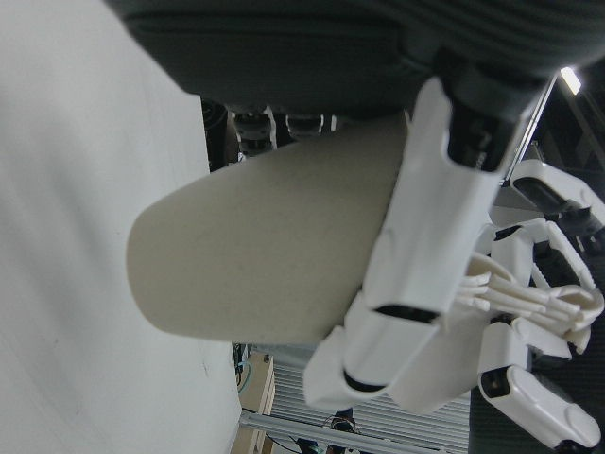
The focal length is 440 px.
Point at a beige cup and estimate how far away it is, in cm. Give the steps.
Pixel: (265, 266)
Opposite edges: (254, 158), (308, 342)
Apparent size = √((308 − 254)² + (342 − 158)²) = 192 px
True size ≈ 5.4 cm
Depth = focal length × true size / apparent size = 440 × 5.4 / 192 = 12.4 cm
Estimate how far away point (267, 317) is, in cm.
11.9
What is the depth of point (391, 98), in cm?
9.3
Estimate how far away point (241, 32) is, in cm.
7.3
